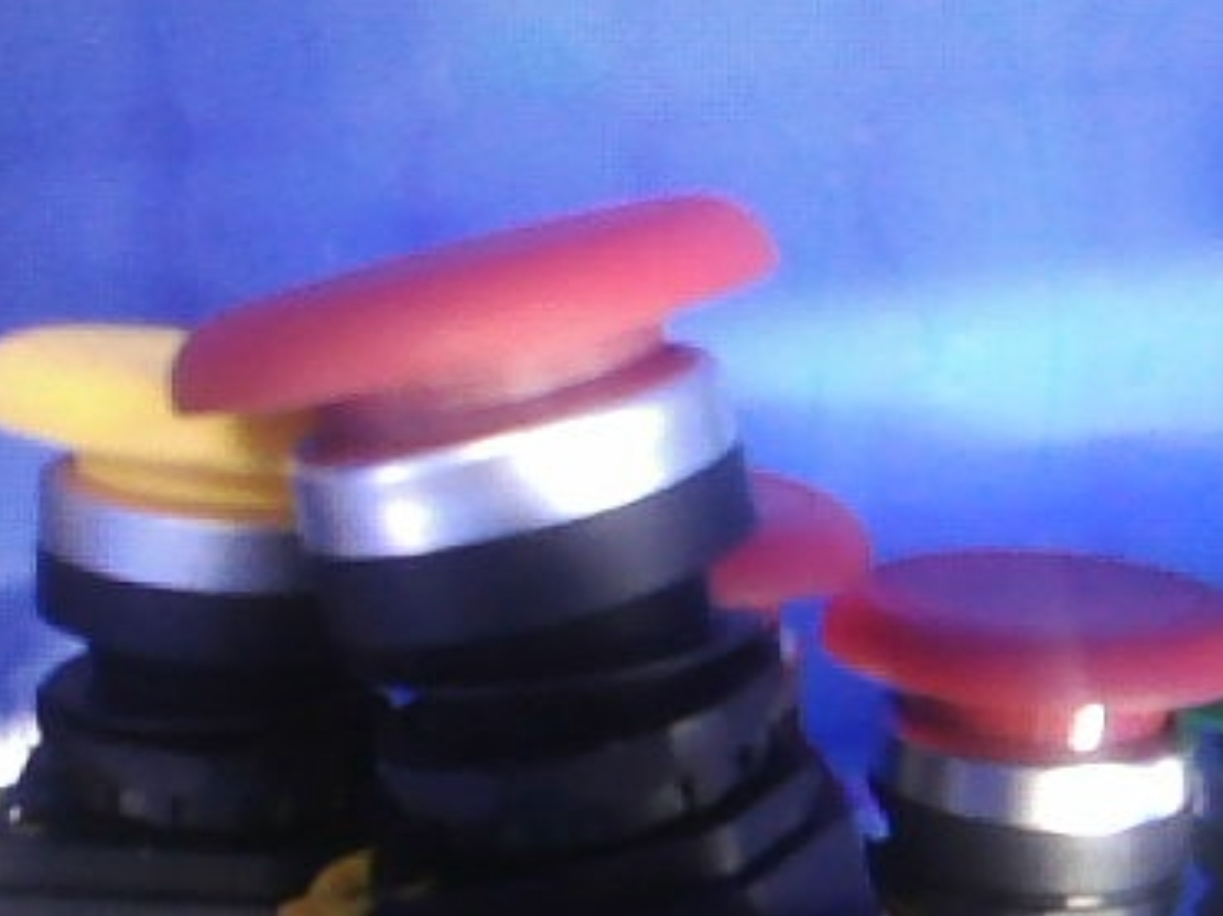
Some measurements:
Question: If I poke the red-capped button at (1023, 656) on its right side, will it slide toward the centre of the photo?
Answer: Yes

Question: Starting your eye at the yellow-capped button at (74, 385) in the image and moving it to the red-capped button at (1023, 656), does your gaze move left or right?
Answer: Right

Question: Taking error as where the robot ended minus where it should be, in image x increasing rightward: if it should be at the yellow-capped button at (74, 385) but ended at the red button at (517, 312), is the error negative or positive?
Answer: Positive

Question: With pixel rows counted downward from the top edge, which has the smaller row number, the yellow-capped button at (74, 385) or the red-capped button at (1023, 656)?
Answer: The yellow-capped button

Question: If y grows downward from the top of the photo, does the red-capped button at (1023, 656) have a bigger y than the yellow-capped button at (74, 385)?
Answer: Yes

